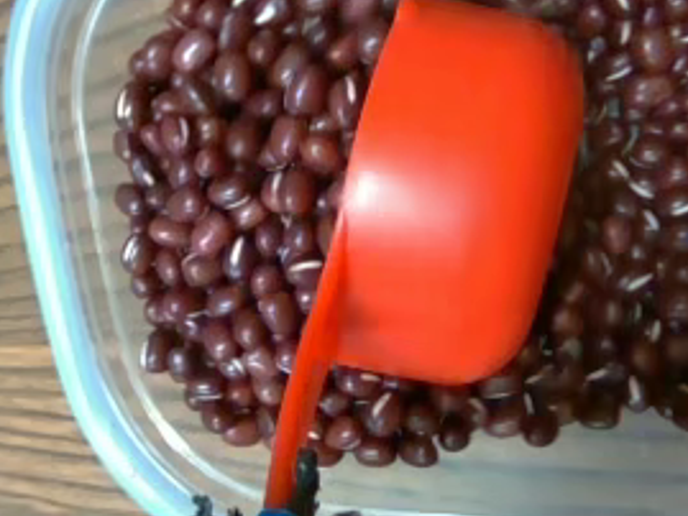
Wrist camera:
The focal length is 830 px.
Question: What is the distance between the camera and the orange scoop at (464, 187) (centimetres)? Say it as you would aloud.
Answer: Eleven centimetres.

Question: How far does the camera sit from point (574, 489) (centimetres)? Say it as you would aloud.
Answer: Nineteen centimetres.

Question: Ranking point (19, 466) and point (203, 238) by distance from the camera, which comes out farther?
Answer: Point (19, 466).

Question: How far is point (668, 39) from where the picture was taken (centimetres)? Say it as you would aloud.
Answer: Thirteen centimetres.

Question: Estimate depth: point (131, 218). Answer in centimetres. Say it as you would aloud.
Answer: Fifteen centimetres.

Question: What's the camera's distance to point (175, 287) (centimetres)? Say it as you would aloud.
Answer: Fifteen centimetres.

